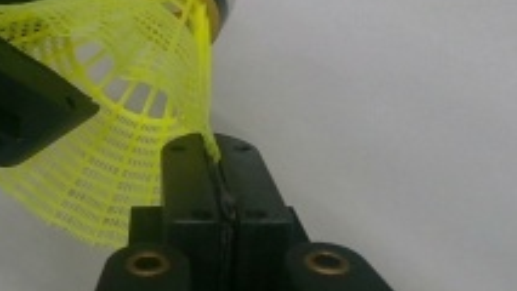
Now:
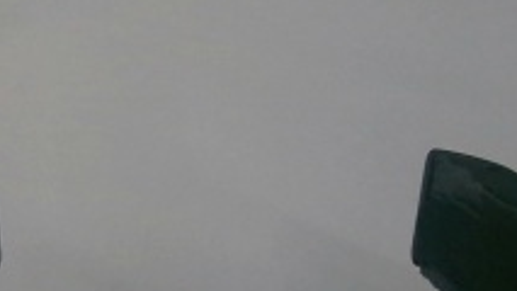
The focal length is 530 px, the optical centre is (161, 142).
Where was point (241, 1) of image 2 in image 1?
[499, 246]
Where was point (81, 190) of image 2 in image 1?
out of view
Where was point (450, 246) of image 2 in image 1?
on the gripper
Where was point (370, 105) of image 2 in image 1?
out of view
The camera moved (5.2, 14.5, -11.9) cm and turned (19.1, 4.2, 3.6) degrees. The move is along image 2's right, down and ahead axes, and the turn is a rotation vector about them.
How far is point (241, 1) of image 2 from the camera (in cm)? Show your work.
Same point in image 1: (499, 246)
Lens distortion: small
With the camera's turn undone = (499, 246) rotated by (-19.1, -4.2, -3.6) degrees = (496, 417)
Shift in y = 417 − 1 = 416 px
Pixels from centre = 417 − 142 = 275 px
Depth = (focal length × move down − pixels from centre × move ahead) / shift = (530 × 14.5 − 275 × (-11.9)) / 416 = (7685 − (-3272.5)) / 416 = 10957.5 / 416 = 26.3 cm
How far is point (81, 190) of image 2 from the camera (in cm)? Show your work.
Same point in image 1: out of view, so can't triangulate
Depth by eye ≈ 17.8 cm
